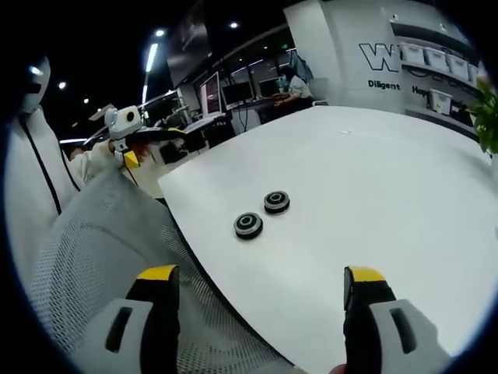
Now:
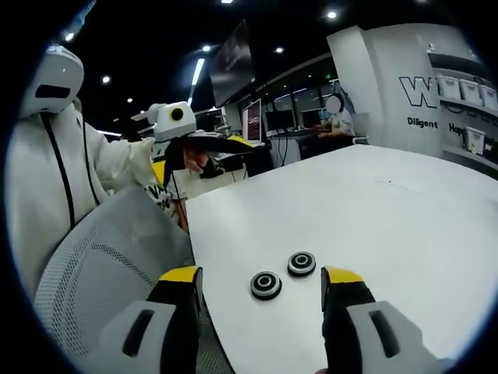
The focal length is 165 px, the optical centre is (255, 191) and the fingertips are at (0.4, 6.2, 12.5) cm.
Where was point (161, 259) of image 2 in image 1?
[145, 230]
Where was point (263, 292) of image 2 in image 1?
[246, 231]
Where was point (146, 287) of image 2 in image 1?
[137, 257]
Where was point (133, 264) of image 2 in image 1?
[122, 238]
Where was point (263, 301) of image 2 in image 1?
[247, 241]
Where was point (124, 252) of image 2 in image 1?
[111, 228]
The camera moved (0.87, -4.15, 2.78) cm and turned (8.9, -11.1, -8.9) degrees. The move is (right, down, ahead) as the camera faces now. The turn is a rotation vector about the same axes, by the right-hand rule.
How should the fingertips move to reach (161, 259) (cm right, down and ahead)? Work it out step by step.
Match in image 1: (145, 230)
Lens distortion: too large to triangulate
Depth by eye ~ 24.3 cm
Right of the camera ~ -16.8 cm
Down from the camera ~ 12.0 cm
From the fingertips = (right, down, depth) - fingertips = (-16.8, 12.0, 24.3) - (0.4, 6.2, 12.5) = (-17.2, 5.8, 11.8) cm
Between the fingers? no
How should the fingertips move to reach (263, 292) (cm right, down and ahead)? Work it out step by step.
Match in image 1: (246, 231)
Lens distortion: too large to triangulate
Depth by eye ~ 19.1 cm
Right of the camera ~ 1.1 cm
Down from the camera ~ 13.4 cm
From the fingertips = (right, down, depth) - fingertips = (1.1, 13.4, 19.1) - (0.4, 6.2, 12.5) = (0.7, 7.2, 6.6) cm
Between the fingers? no
